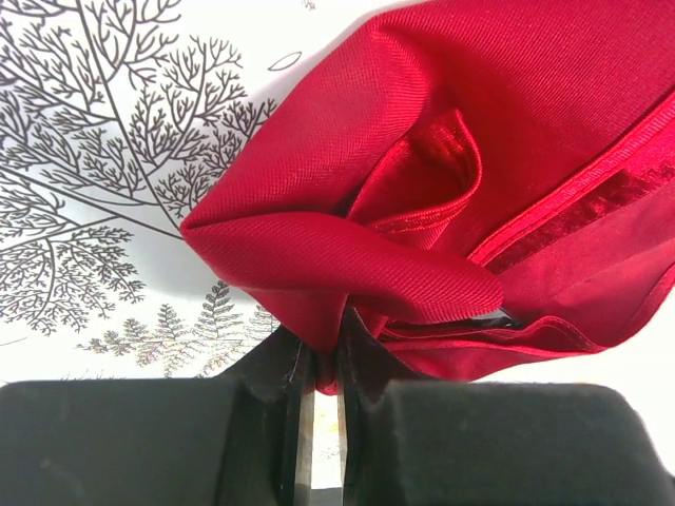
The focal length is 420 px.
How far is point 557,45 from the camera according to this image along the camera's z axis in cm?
8.2

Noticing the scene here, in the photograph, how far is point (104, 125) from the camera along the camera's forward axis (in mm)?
83

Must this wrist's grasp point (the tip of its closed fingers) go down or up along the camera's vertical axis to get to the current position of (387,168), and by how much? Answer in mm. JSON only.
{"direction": "up", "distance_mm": 39}

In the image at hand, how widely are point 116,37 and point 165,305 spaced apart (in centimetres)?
7.9

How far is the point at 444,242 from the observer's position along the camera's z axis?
12.5 centimetres

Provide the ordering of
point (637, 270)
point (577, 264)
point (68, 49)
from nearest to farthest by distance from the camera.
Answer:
1. point (68, 49)
2. point (577, 264)
3. point (637, 270)

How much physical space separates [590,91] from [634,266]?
0.443 feet

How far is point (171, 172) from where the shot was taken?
3.76 inches

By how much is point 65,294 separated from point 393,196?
93 millimetres

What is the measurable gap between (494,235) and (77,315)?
0.129m

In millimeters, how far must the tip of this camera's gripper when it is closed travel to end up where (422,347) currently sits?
56

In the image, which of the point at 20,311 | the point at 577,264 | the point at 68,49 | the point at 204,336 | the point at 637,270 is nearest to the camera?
the point at 68,49

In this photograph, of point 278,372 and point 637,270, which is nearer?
point 278,372

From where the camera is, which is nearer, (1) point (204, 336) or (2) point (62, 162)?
(2) point (62, 162)

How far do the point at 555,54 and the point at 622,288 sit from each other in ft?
0.518

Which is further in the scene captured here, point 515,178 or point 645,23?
point 515,178

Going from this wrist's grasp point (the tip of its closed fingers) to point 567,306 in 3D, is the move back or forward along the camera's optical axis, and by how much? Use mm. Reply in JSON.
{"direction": "forward", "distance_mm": 45}

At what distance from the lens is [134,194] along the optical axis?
9.7 cm

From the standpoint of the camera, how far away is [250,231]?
82mm

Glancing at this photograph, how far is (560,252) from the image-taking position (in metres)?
0.159

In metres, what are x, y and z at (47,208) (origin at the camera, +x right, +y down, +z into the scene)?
(-0.064, -0.011, 0.092)

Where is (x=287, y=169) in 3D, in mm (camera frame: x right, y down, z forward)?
(-9, -18, 84)

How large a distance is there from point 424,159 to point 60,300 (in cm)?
10.5

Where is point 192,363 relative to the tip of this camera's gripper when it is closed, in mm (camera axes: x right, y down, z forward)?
(-51, 23, 8)

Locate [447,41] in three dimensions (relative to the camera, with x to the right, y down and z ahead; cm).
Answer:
(2.3, -4.2, 8.0)

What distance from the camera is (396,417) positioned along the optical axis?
0.126 feet

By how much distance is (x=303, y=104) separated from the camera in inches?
3.37
